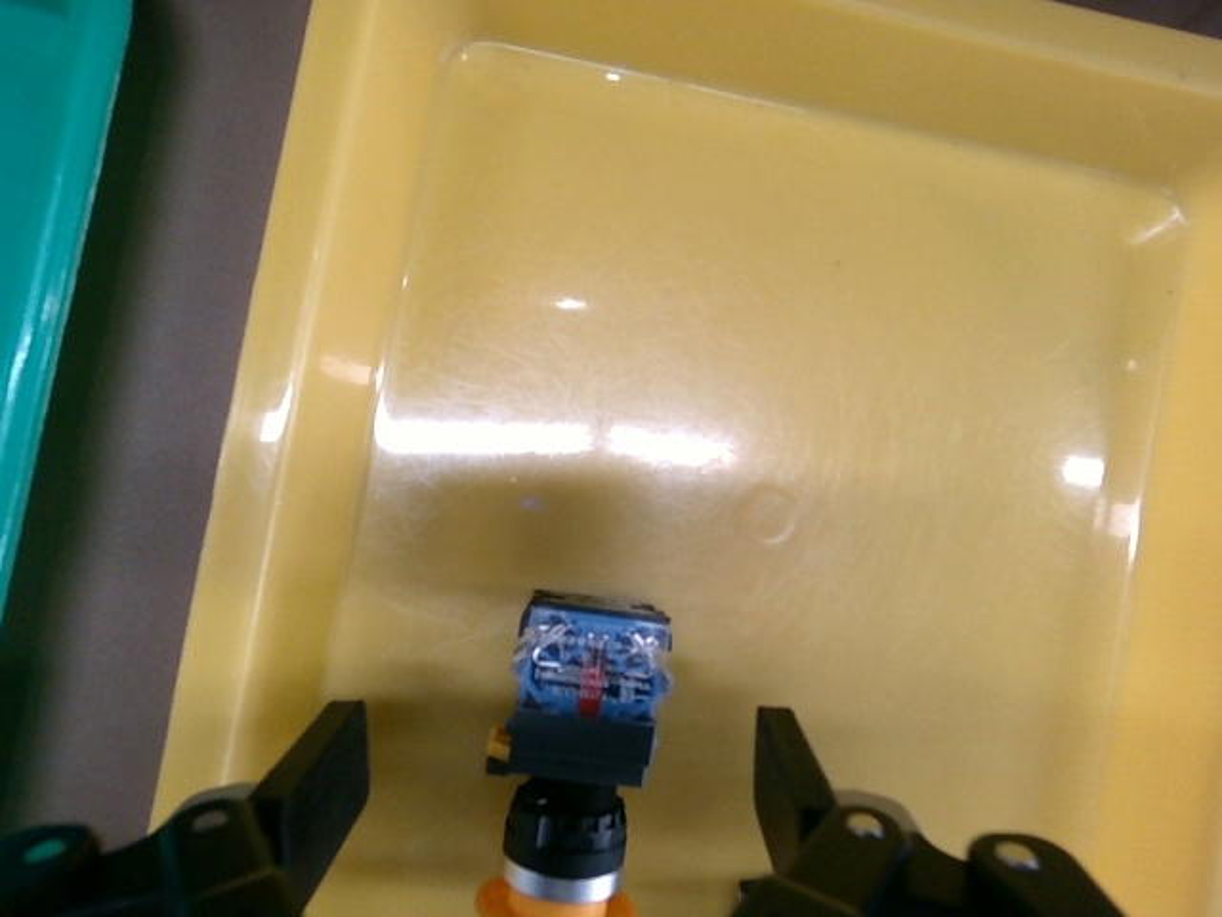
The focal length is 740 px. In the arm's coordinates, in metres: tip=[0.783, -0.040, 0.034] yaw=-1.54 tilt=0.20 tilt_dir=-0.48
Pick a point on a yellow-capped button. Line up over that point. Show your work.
Yellow-capped button: pixel (583, 717)
Going straight down, the gripper lands at: (566, 726)
Offset right in the image ≈ 0.003 m
Offset up in the image ≈ 0.002 m
Image right, in the arm's axes = (cos(yaw), sin(yaw)) = (cos(-1.54), sin(-1.54)) = (0.031, -1.000)
Image up, in the arm's axes = (-sin(yaw), cos(yaw)) = (1.000, 0.031)
Move = offset right × image right + offset up × image up = 0.003 × (0.031, -1.000) + 0.002 × (1.000, 0.031) = (0.002, -0.003) m
Goal = tip + move = (0.783, -0.040) + (0.002, -0.003) = (0.785, -0.043) m
Distance to move = √(0.002² + (-0.003)²) = 0.004 m
Lined up to begin with (within 0.02 m)? 0.004 < 0.02, so yes
